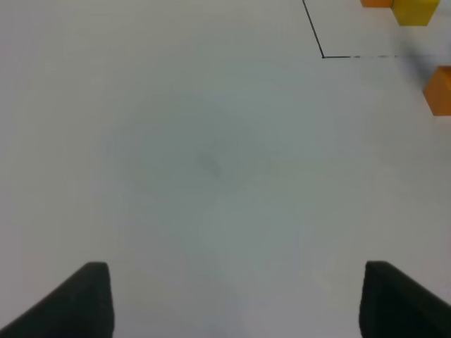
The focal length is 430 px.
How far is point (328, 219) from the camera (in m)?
0.387
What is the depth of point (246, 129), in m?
0.439
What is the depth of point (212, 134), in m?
0.431
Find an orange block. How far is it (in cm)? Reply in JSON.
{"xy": [438, 89], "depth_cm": 46.7}
